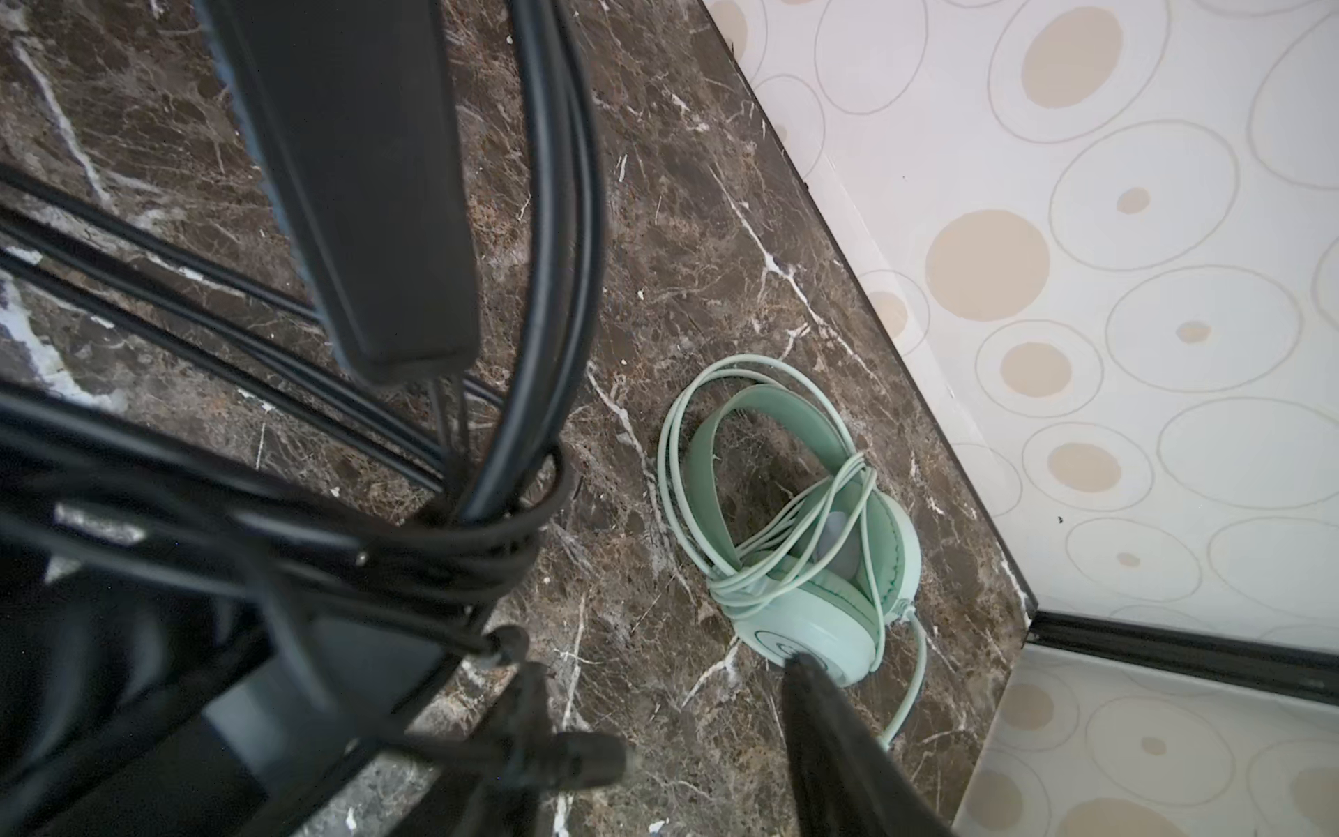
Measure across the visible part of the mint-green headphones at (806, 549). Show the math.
True size ≈ 14.7 cm
Edge pixels: (721, 607), (887, 495)
Size in pixels = √((887 − 721)² + (607 − 495)²) = 200 px
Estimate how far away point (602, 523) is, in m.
0.329
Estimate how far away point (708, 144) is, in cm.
44.1
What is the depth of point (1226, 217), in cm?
33.2
